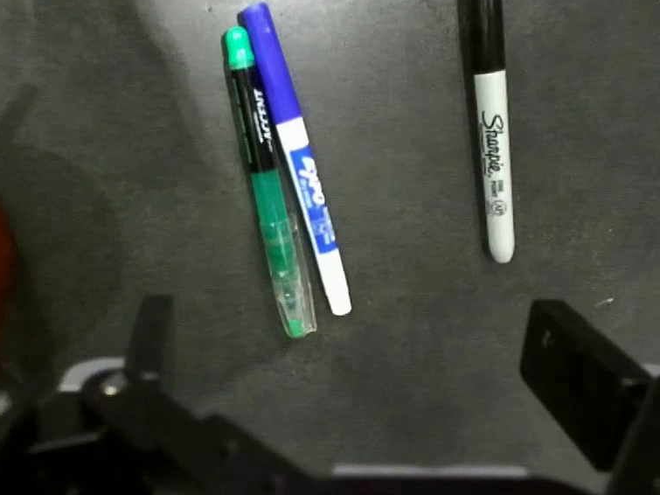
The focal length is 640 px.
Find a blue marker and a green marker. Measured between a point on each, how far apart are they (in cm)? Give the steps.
Blue marker: at (254, 17), depth ≈ 24.6 cm
Green marker: at (246, 91), depth ≈ 25.2 cm
Gap in the image plane ≈ 2.7 cm
Depth gap = 25.2 - 24.6 = 0.6 cm
Distance = sqrt(gap in the image plane^2 + depth gap^2) = sqrt(2.7^2 + 0.6^2) = 2.8 cm
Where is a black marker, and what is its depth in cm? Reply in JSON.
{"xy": [491, 100], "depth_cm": 26.5}
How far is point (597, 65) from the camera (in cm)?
28.2
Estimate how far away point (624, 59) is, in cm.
28.3
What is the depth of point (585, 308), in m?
0.31
